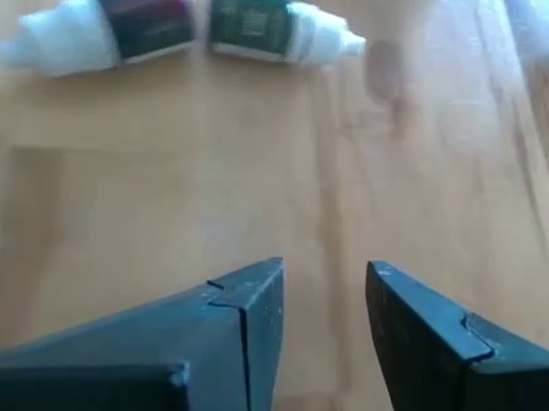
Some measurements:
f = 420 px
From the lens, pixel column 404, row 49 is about 150 mm away.
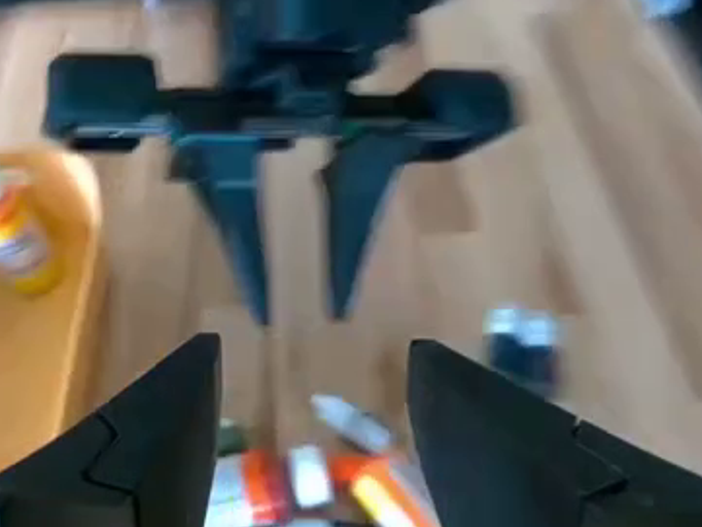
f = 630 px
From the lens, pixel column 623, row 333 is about 379 mm away.
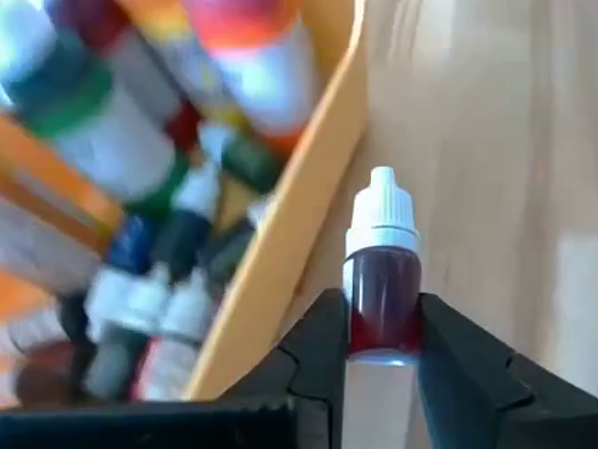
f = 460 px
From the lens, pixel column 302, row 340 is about 78 mm away.
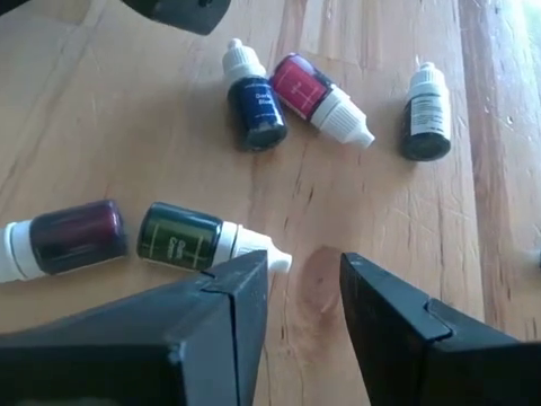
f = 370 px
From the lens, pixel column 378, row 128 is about 162 mm away.
